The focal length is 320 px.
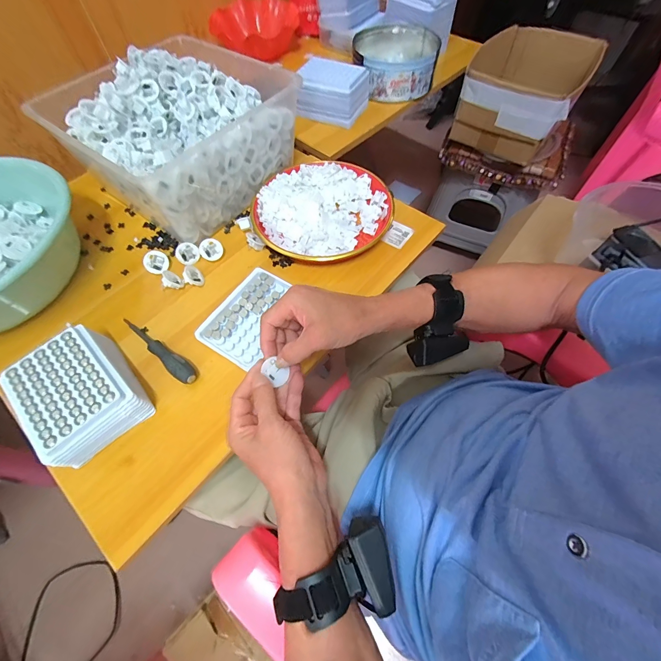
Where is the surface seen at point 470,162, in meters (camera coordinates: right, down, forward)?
(0.343, -0.412, 0.794)

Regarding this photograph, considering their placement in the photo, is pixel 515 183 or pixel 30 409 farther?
pixel 515 183

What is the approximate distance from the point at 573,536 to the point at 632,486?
0.140 feet

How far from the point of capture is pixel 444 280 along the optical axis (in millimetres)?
354

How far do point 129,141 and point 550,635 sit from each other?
62.3cm

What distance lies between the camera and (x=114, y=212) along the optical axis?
0.529m

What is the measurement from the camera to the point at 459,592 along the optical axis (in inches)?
9.16

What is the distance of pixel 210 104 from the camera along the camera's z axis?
488 millimetres

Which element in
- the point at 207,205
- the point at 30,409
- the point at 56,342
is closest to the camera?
the point at 30,409

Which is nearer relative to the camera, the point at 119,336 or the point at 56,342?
the point at 56,342

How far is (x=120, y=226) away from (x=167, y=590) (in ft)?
2.410

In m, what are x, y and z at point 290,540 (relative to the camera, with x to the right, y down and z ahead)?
(-0.033, 0.177, 0.273)

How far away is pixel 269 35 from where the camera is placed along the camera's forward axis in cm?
79.4

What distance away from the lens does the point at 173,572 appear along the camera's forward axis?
71.0 cm

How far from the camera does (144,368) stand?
405mm

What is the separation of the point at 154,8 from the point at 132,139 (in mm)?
522

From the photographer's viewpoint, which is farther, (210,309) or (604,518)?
(210,309)

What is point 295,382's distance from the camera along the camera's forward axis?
1.178 ft

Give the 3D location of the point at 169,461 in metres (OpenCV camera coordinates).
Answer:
(-0.177, 0.143, 0.356)

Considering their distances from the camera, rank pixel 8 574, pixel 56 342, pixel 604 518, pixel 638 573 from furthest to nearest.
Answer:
1. pixel 8 574
2. pixel 56 342
3. pixel 604 518
4. pixel 638 573

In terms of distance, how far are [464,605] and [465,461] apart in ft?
0.323

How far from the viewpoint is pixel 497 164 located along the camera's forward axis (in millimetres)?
775

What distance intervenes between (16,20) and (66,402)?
0.727m
